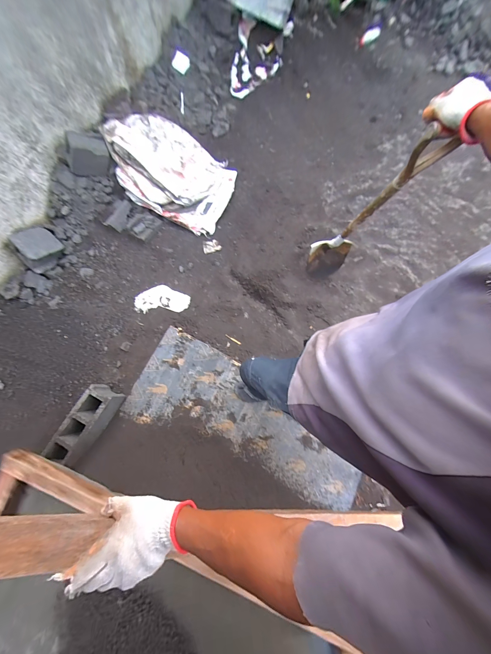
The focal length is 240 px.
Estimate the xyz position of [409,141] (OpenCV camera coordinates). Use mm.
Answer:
(1087, -1230, 1570)

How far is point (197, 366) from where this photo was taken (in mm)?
1280

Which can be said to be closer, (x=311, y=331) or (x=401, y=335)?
(x=401, y=335)

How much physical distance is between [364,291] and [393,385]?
1362 mm

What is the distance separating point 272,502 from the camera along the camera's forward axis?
3.548 feet

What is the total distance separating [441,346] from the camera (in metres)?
0.195

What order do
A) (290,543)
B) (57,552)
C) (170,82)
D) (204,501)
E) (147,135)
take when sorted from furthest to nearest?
1. (170,82)
2. (147,135)
3. (204,501)
4. (57,552)
5. (290,543)

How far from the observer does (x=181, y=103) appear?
1.730 metres

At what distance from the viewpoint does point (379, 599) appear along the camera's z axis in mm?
151

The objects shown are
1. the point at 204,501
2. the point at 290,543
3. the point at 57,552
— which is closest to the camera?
the point at 290,543

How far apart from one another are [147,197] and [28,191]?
1.966 ft

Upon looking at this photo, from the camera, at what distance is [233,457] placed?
1.168 metres

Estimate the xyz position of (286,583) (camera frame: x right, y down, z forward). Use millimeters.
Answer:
(38, 238, 220)

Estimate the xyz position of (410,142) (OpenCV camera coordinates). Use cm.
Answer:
(109.1, -122.1, 157.0)

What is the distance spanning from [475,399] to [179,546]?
0.409 metres

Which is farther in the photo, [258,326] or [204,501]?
[258,326]

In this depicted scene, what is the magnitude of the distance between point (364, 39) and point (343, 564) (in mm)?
2733

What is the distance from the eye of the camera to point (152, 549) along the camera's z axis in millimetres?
350

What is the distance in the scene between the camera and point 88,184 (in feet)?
4.568

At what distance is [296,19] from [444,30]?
0.974 m

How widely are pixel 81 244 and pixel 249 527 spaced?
1.674m

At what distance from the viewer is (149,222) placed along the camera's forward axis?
1.454 metres

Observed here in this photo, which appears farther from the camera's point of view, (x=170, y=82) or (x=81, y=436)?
(x=170, y=82)
